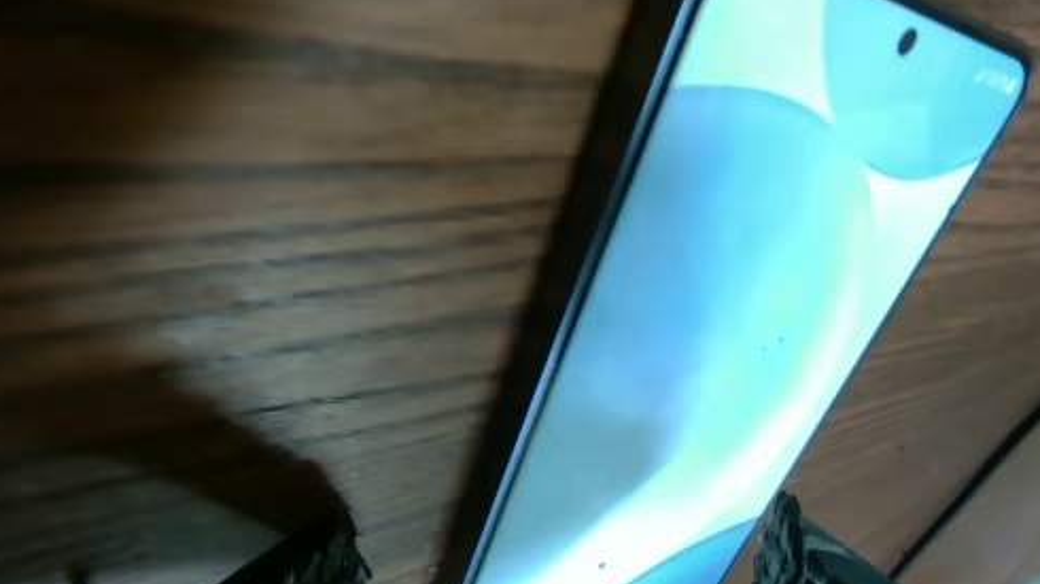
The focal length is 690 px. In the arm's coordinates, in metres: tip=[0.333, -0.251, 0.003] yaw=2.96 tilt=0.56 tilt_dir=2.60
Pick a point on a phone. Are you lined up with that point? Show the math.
Phone: at (811, 98)
Where the gripper would land: (525, 493)
Gap right in the image ≈ 0.040 m
Gap up in the image ≈ 0.053 m
Image right, in the arm's axes = (cos(yaw), sin(yaw)) = (cos(2.96), sin(2.96)) = (-0.984, 0.181)
Image up, in the arm's axes = (-sin(yaw), cos(yaw)) = (-0.181, -0.984)
Move = gap right × image right + gap up × image up = 0.040 × (-0.984, 0.181) + 0.053 × (-0.181, -0.984) = (-0.049, -0.045) m
Goal = tip + move = (0.333, -0.251) + (-0.049, -0.045) = (0.284, -0.296) m
Length of the move = √((-0.049)² + (-0.045)²) = 0.067 m
Lined up (within 0.02 m)? 0.067 ≥ 0.02, so no
